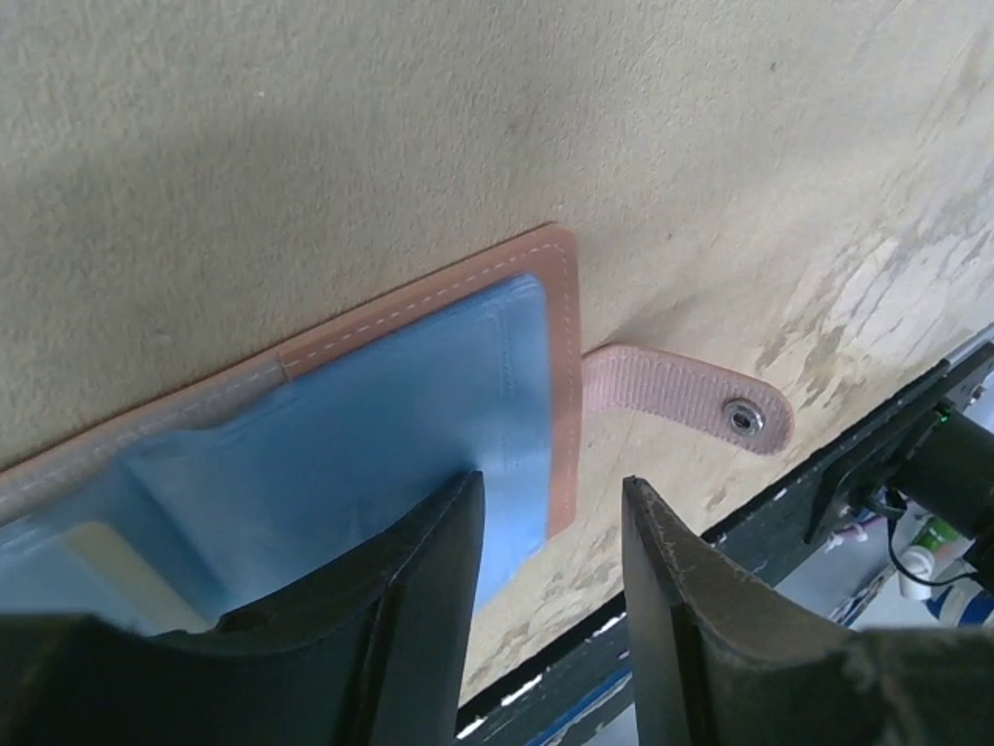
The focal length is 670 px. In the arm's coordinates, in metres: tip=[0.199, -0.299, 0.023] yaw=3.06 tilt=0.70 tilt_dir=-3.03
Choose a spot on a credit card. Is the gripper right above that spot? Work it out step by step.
Credit card: at (106, 557)
Going straight down, the gripper lands at: (515, 455)
Error right in the picture ~ -0.075 m
Error up in the picture ~ 0.029 m, after correcting for the viewing angle (in raw pixels, the point is below the landing spot)
Picture right, in the arm's axes = (cos(yaw), sin(yaw)) = (cos(3.06), sin(3.06)) = (-0.997, 0.082)
Picture up, in the arm's axes = (-sin(yaw), cos(yaw)) = (-0.082, -0.997)
Move = error right * picture right + error up * picture up = -0.075 * (-0.997, 0.082) + 0.029 * (-0.082, -0.997) = (0.072, -0.035) m
Goal = tip + move = (0.199, -0.299) + (0.072, -0.035) = (0.271, -0.334) m
Distance to move = sqrt(0.072**2 + (-0.035)**2) = 0.080 m
Lined up (within 0.02 m)? 0.080 >= 0.02, so no
